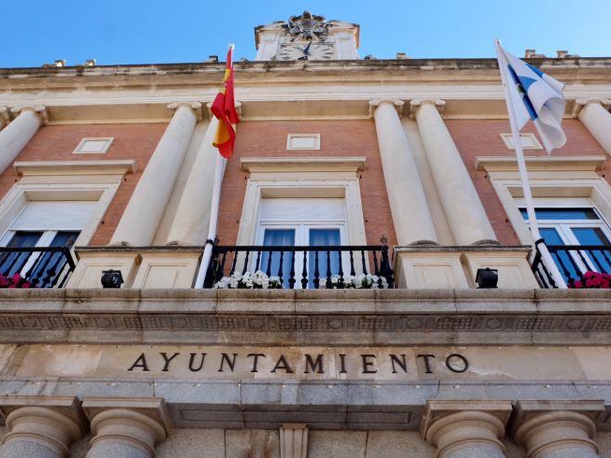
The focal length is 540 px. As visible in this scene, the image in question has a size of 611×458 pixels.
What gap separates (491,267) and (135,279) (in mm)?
4838

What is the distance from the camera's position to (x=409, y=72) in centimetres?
1298

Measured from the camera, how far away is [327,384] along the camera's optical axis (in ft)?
18.7

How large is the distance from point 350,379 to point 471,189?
15.3 feet

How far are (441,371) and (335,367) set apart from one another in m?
1.16

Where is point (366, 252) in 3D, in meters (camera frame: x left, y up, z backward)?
(-0.94, -0.37, -8.30)

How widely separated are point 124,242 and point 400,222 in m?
4.26

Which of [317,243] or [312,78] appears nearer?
[317,243]

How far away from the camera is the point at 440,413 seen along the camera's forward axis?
215 inches

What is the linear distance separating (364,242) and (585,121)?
6820 millimetres

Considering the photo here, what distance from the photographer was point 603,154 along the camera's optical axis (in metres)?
11.0

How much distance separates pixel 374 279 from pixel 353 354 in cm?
118

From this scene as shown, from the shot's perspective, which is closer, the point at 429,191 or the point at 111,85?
the point at 429,191

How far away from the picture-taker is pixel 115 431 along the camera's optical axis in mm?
5343

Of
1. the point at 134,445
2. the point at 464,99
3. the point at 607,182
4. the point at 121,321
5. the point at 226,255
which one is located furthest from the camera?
the point at 464,99

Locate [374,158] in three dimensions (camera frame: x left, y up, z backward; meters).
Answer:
(-1.40, 1.43, -10.85)

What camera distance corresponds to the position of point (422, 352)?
20.1 ft

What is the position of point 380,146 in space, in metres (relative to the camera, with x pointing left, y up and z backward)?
(-1.51, 1.67, -10.83)

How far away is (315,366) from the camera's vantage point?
19.6 feet

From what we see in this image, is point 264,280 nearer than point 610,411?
No

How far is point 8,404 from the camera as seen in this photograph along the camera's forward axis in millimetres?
5521

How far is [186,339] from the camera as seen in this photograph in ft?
20.4

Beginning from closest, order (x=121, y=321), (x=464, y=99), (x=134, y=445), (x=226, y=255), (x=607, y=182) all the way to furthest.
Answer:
(x=134, y=445), (x=121, y=321), (x=226, y=255), (x=607, y=182), (x=464, y=99)
